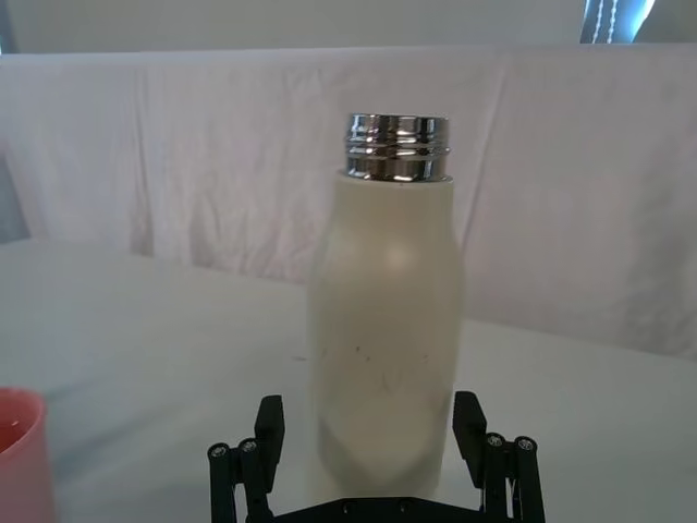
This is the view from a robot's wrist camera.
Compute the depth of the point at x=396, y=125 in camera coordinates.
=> 147 mm
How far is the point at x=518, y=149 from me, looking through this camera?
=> 489 mm
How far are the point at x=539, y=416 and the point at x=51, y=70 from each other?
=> 886 mm
